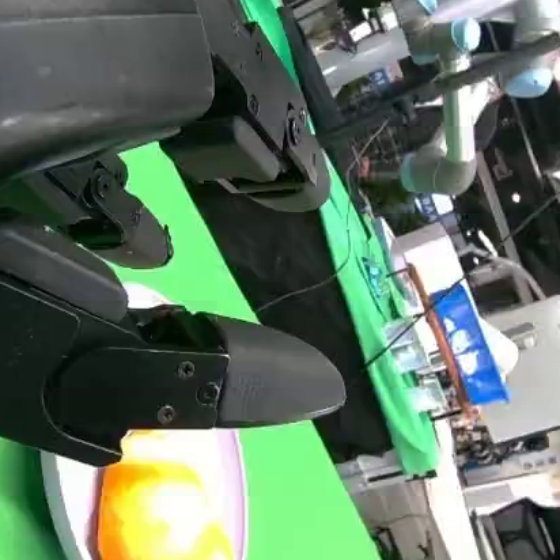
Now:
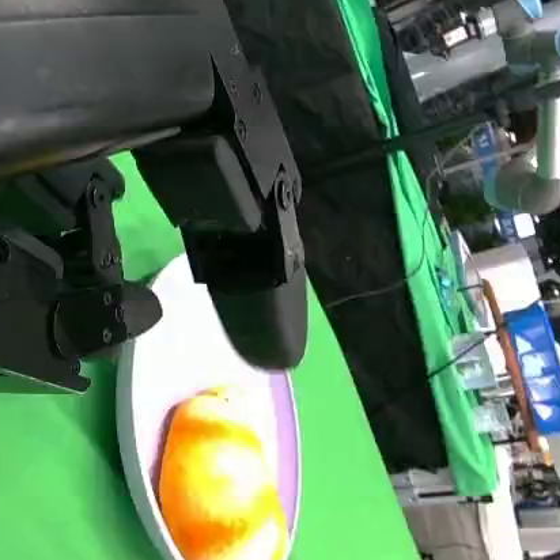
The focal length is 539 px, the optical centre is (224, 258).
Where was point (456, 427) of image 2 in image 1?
[396, 411]
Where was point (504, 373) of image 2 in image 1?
[436, 350]
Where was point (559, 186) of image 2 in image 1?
[468, 167]
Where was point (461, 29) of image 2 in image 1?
[365, 24]
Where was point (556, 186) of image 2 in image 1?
[465, 167]
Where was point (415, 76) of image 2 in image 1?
[326, 72]
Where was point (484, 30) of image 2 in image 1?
[386, 24]
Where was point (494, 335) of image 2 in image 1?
[422, 317]
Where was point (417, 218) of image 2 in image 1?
[341, 212]
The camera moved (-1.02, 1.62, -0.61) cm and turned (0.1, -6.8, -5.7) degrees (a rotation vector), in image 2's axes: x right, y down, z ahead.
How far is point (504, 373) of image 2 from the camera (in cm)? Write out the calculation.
In image 1: (436, 350)
Lens distortion: small
With the camera's turn undone = (436, 350) rotated by (-0.1, 6.8, 5.7) degrees = (503, 381)
Disparity in y = 381 − 373 = 8 px, too small to triangulate
Depth by eye ≈ 100.3 cm
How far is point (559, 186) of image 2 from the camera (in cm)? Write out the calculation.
In image 1: (468, 167)
Lens distortion: small
With the camera's turn undone = (468, 167) rotated by (-0.1, 6.8, 5.7) degrees = (558, 192)
Disparity in y = 192 − 186 = 6 px, too small to triangulate
Depth by eye ≈ 140.5 cm
